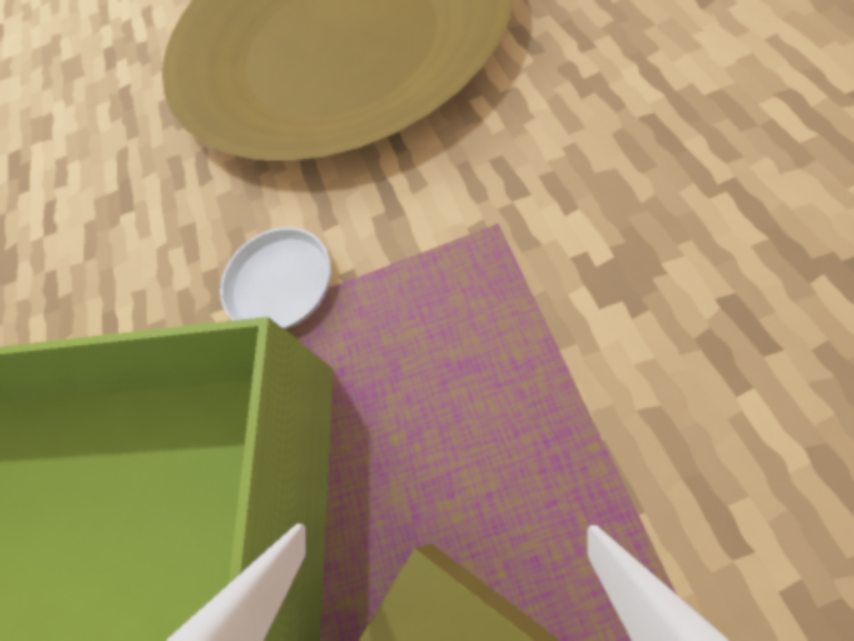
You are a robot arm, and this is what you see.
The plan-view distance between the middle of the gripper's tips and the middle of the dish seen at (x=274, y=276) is 164 mm.
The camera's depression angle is 65 degrees.
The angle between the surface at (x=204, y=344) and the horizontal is 90 degrees.
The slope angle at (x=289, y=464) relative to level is 90 degrees.
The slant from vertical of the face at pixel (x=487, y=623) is 90 degrees.
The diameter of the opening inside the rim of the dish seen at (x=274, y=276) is 62 mm.
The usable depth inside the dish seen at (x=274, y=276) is 7 mm.
